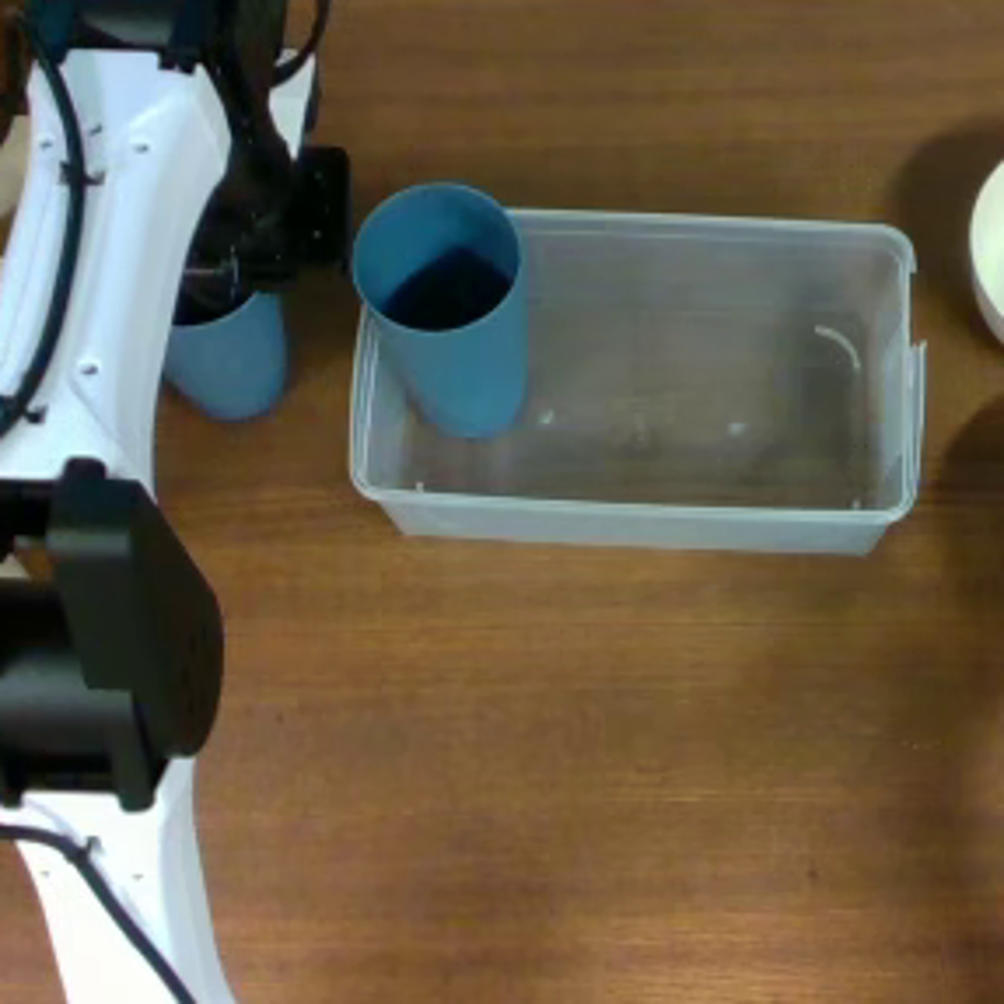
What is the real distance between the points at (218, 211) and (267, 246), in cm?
4.4
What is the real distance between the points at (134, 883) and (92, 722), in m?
0.08
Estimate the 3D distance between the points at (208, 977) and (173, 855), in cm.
8.2
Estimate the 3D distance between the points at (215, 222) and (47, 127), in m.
0.16
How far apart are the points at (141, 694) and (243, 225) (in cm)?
28.0
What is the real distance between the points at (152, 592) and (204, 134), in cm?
18.5
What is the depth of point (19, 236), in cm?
55.3
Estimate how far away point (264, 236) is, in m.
0.76
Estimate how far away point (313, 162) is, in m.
0.79
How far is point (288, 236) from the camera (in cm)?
77.6
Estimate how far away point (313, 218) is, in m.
0.78
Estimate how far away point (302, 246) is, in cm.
77.5
